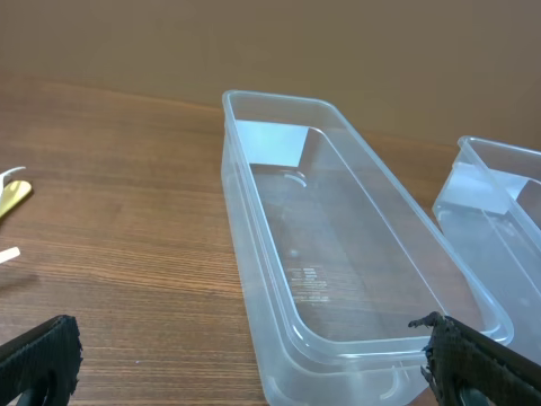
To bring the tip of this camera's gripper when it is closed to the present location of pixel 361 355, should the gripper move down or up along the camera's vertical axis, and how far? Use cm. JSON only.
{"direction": "down", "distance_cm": 4.2}

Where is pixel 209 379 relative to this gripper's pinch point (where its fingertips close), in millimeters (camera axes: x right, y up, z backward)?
(-37, -85, -148)

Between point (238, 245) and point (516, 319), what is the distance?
0.895 ft

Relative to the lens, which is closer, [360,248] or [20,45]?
[360,248]

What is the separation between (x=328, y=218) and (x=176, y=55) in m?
0.346

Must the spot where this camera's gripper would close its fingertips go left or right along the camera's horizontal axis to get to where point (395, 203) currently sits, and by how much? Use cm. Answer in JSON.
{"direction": "right", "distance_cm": 10.8}

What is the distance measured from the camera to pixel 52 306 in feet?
0.850

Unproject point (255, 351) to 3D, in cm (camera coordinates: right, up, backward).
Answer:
(-1.1, -10.8, -26.5)

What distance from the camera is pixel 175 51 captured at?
54.6 cm

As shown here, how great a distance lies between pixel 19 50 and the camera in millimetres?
529

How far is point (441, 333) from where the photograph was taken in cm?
9.2

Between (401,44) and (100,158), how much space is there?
1.502 ft

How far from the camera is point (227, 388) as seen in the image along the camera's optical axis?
0.241 metres

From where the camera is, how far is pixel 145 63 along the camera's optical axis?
1.821 ft

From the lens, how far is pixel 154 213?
0.362 meters

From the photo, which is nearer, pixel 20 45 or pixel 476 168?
pixel 476 168

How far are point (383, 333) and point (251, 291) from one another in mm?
118

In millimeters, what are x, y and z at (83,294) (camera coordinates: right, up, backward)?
(-143, -70, -272)

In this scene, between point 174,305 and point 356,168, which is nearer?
point 174,305

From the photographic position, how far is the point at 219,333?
0.273 meters

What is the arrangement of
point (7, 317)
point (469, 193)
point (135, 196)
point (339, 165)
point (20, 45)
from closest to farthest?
1. point (7, 317)
2. point (135, 196)
3. point (339, 165)
4. point (469, 193)
5. point (20, 45)

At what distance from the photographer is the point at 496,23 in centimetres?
54.2

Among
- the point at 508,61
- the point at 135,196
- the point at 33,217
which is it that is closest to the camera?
the point at 33,217

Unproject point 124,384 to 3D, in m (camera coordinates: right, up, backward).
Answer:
(-0.093, -0.116, -0.228)

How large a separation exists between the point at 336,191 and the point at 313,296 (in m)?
0.142

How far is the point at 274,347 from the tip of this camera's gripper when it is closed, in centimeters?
13.0
